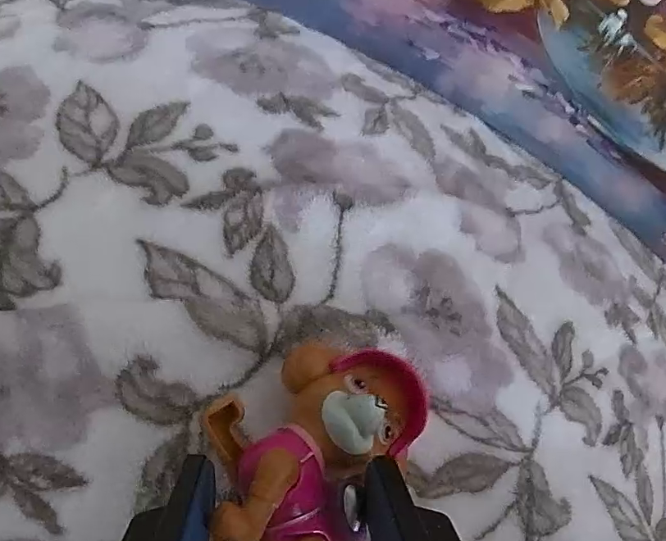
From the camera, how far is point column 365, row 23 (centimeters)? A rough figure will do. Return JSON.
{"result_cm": 28}

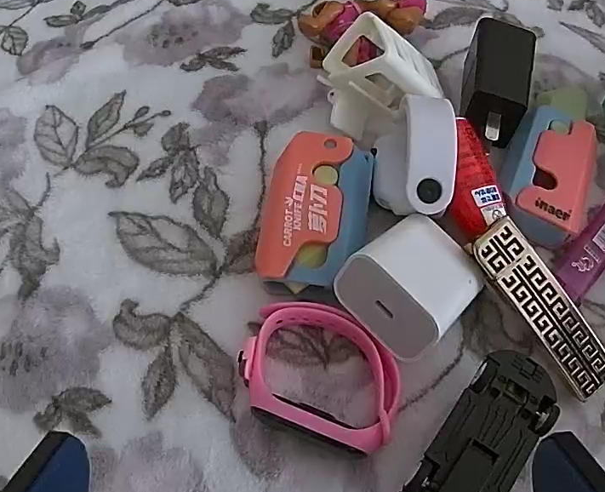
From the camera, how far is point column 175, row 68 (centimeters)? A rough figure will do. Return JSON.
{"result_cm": 28}

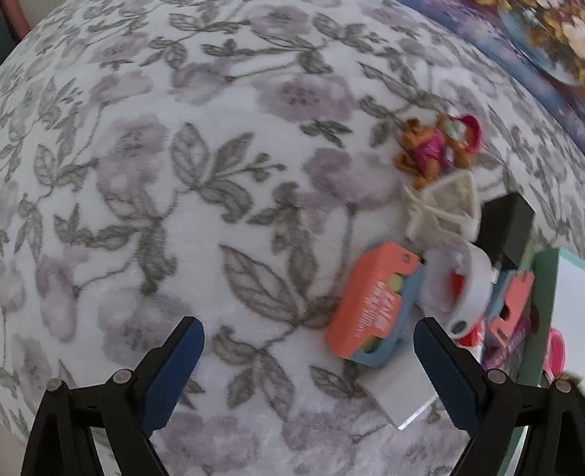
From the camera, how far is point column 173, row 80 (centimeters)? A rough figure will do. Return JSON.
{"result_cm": 18}

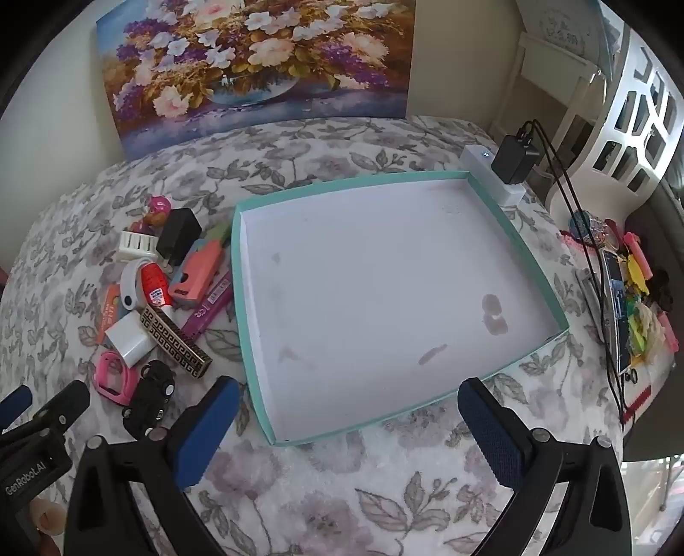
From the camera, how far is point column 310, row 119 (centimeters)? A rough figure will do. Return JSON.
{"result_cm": 40}

